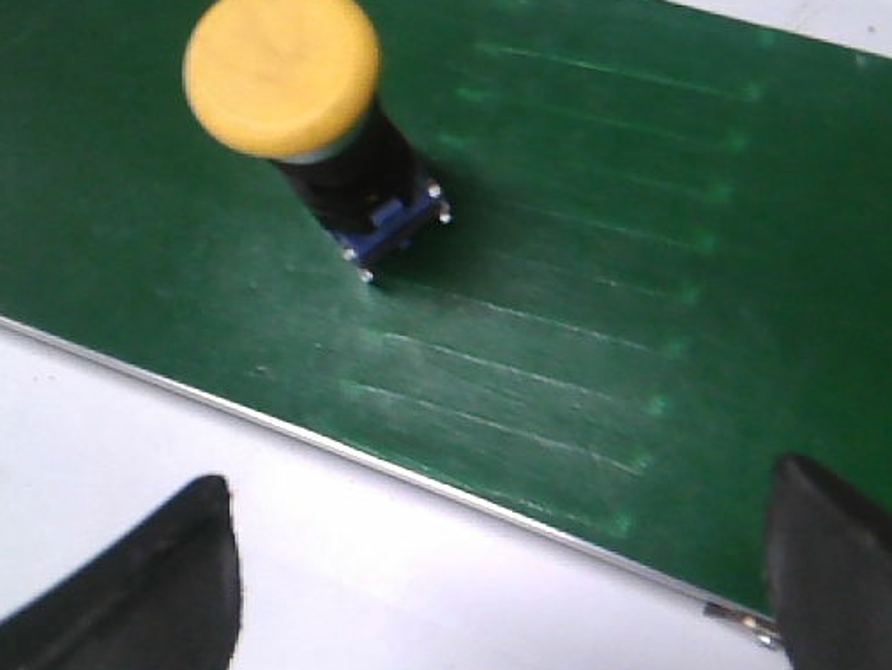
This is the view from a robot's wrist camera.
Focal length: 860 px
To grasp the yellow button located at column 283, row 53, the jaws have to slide left.
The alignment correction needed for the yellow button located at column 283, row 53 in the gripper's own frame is 0.039 meters left and 0.057 meters up.
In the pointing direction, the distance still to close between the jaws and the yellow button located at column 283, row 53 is 0.062 meters.
